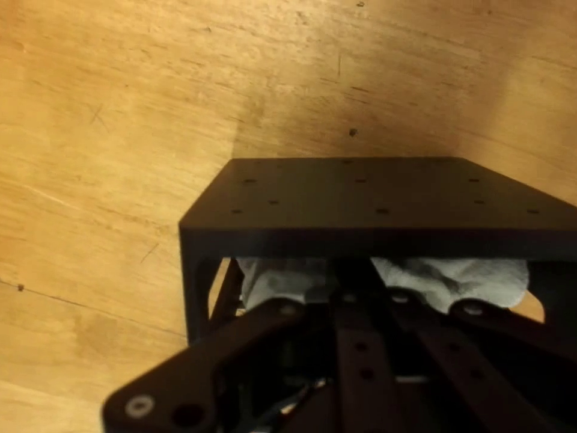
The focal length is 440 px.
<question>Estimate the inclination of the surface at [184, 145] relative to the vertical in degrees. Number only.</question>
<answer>90</answer>
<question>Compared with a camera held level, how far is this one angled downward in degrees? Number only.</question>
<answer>74</answer>
